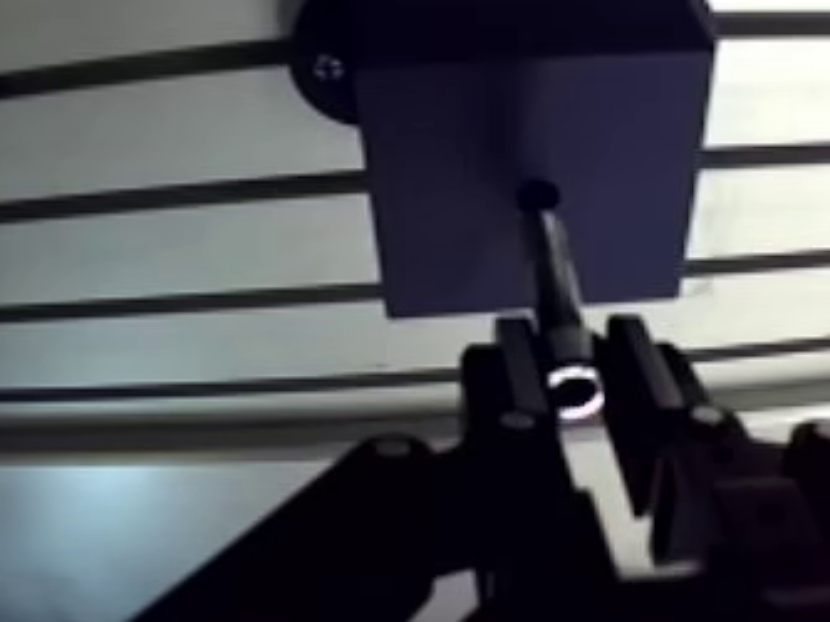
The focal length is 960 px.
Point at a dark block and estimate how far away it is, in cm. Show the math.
Location: (531, 18)
Endpoints: (359, 122), (705, 99)
Apparent span = √((705 - 359)² + (122 - 99)²) = 347 px
Actual span ≈ 7.3 cm
Distance from the camera = focal length · actual span / apparent span = 960 · 7.3 / 347 = 20.2 cm
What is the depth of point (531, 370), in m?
0.15
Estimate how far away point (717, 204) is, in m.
0.31
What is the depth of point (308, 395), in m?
0.38
